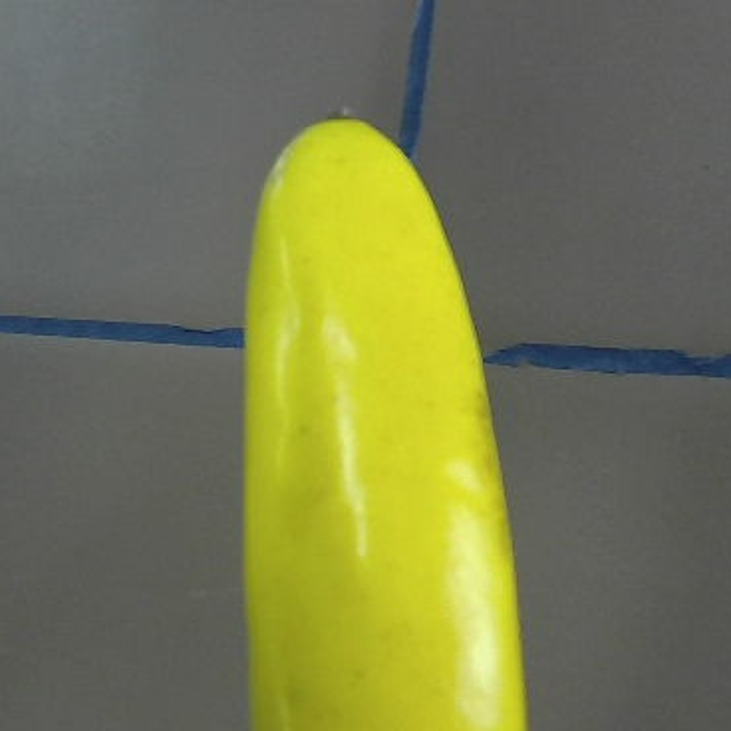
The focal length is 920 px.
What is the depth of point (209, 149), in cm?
48.2
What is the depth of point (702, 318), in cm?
35.4
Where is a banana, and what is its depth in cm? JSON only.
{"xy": [382, 583], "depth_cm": 11.4}
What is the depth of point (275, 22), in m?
0.483
